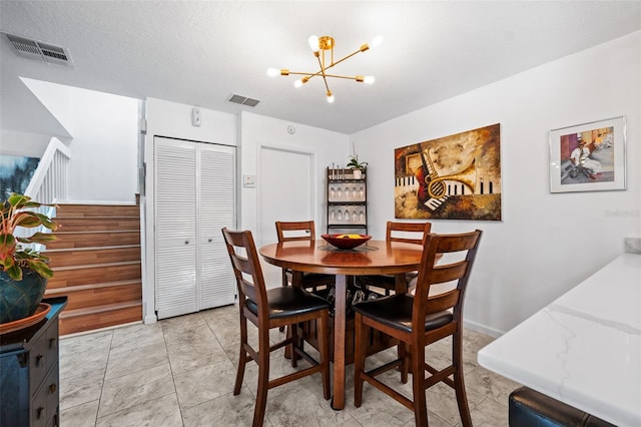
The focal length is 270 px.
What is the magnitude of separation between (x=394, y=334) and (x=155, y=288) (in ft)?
8.74

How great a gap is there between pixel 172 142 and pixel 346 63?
208cm

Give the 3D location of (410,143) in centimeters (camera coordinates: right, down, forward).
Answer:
(111, -86, 332)

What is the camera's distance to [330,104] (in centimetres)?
311

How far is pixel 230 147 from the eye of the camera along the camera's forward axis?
3398 millimetres

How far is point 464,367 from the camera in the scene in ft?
6.63

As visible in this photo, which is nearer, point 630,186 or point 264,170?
point 630,186

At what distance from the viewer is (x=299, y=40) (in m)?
1.93

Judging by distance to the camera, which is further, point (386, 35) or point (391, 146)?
point (391, 146)

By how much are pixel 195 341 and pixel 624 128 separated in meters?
3.74

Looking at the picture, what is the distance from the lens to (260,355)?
1.44 meters

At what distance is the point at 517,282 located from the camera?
7.86ft

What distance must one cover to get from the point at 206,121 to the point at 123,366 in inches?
101

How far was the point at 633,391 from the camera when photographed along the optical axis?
413mm

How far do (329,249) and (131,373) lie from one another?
5.61 feet

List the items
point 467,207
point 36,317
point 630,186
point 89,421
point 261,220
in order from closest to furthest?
point 36,317 < point 89,421 < point 630,186 < point 467,207 < point 261,220

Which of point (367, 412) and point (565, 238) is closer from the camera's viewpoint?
point (367, 412)

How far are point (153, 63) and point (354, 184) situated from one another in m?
2.62

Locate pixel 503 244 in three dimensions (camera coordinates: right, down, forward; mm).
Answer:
(1688, 282, 2488)

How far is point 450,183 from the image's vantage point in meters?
2.86

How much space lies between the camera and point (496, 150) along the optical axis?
8.24 ft

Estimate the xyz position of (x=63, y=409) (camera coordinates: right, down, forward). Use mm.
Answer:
(-1524, 1162, 1599)

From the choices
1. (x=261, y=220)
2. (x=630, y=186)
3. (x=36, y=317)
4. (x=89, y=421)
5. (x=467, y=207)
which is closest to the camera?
(x=36, y=317)
